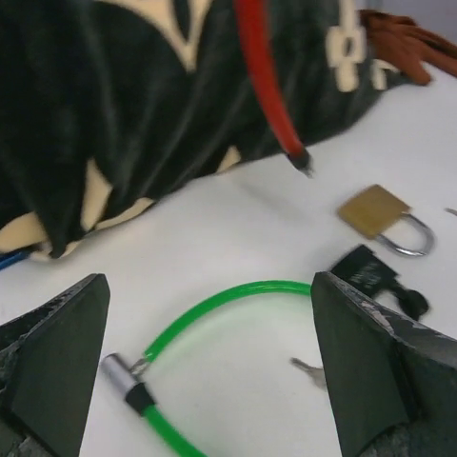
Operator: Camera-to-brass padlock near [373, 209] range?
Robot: ~0.459 m
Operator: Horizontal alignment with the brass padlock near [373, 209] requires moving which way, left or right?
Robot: Right
